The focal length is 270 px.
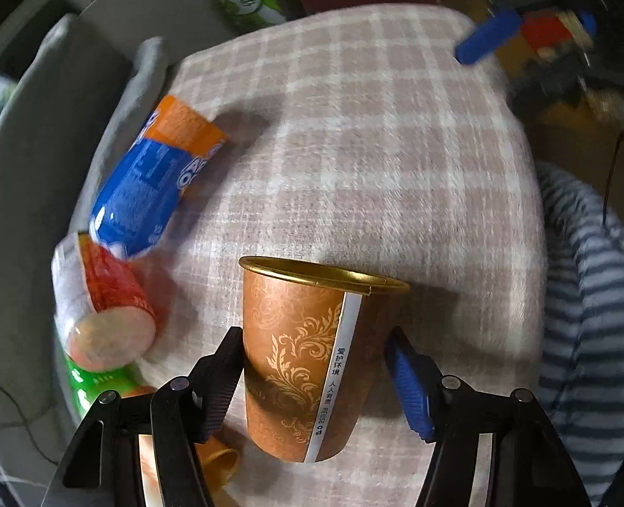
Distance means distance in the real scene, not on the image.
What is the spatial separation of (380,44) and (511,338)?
0.808ft

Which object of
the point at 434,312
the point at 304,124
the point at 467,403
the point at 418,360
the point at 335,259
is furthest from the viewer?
the point at 304,124

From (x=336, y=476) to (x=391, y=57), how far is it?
1.033ft

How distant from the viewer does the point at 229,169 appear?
194 millimetres

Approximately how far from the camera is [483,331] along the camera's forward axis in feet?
0.398

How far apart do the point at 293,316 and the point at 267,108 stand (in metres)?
0.183

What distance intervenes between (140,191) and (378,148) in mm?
162

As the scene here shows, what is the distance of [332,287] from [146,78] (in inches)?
13.63

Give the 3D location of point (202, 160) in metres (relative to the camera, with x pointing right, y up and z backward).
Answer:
(-0.081, 0.070, -0.177)

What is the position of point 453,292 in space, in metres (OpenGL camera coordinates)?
(0.078, -0.021, -0.131)

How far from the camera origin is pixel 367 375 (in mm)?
95

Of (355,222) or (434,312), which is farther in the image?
(355,222)

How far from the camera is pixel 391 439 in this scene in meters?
0.124

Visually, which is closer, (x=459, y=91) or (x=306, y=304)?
(x=306, y=304)

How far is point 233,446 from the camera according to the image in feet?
0.501

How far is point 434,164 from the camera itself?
0.146 m

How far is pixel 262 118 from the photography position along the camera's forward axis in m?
0.194

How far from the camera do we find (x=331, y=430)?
92 millimetres

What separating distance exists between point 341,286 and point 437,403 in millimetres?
48

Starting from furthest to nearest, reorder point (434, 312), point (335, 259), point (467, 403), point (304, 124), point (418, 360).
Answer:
point (304, 124) → point (335, 259) → point (434, 312) → point (418, 360) → point (467, 403)

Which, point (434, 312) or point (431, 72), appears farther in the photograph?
point (431, 72)

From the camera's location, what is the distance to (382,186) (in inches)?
6.04

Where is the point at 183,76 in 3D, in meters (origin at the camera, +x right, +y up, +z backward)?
(-0.161, 0.223, -0.250)
